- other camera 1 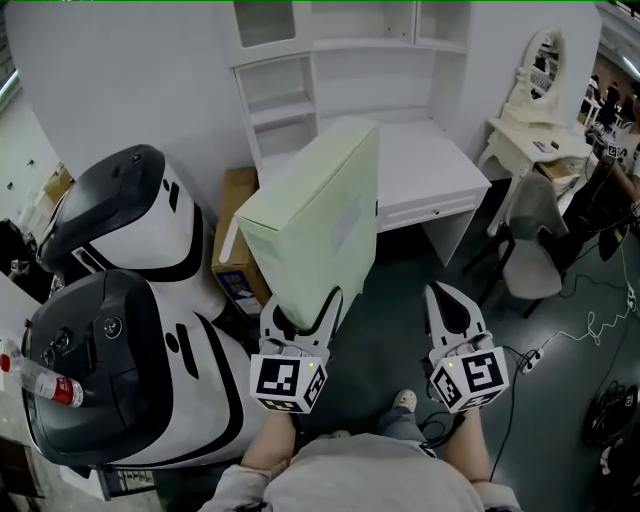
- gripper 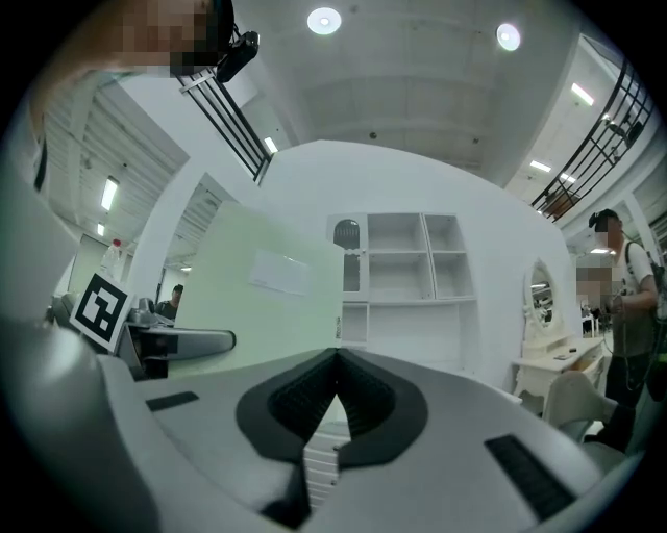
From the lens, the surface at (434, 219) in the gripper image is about 42.0 inches away.
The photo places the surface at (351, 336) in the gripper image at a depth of 42.7 inches.
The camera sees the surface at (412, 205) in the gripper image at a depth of 54.4 inches.
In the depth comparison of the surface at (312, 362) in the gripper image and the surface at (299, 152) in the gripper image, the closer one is the surface at (312, 362) in the gripper image.
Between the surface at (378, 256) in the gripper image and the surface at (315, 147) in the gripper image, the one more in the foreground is the surface at (378, 256) in the gripper image.
